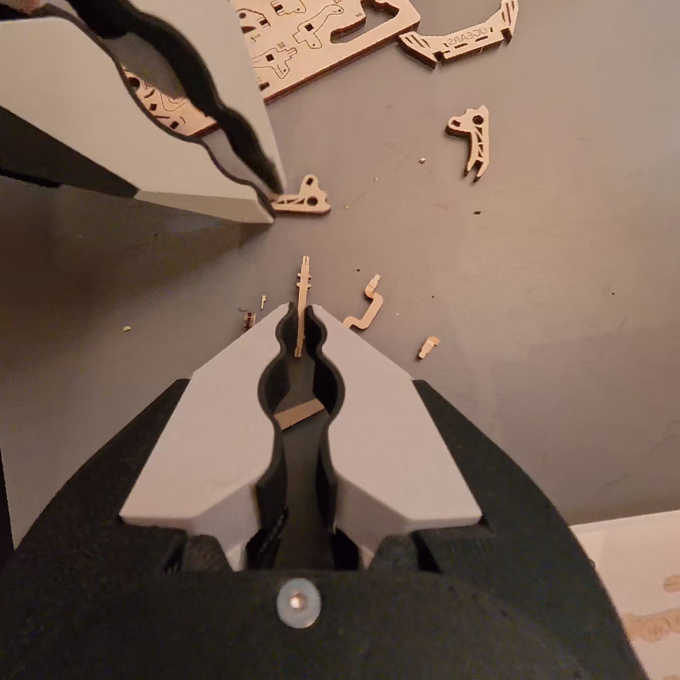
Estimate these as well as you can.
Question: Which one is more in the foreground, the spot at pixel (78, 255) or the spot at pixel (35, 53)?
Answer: The spot at pixel (35, 53)

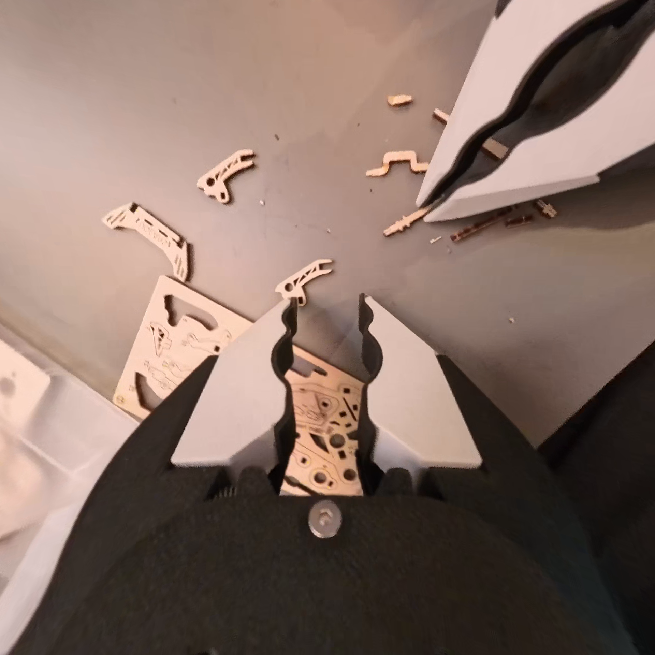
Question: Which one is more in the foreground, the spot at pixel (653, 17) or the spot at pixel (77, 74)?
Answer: The spot at pixel (653, 17)

